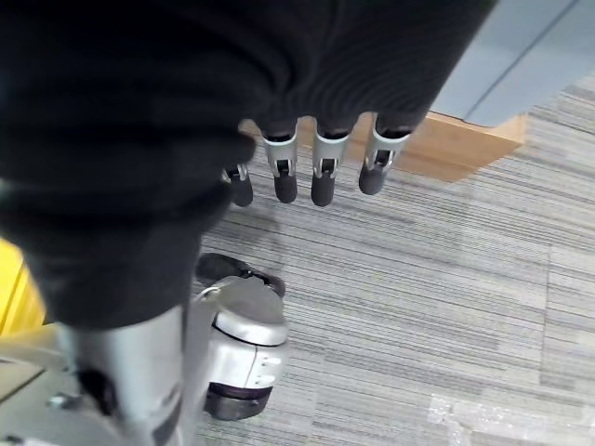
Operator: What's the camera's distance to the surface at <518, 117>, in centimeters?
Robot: 50.5 cm
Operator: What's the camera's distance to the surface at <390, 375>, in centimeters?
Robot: 60.3 cm
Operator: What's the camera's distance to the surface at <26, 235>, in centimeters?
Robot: 5.5 cm
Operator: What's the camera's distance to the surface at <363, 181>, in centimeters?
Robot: 19.1 cm
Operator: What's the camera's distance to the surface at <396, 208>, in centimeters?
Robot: 67.1 cm
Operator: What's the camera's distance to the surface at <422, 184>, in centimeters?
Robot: 68.7 cm
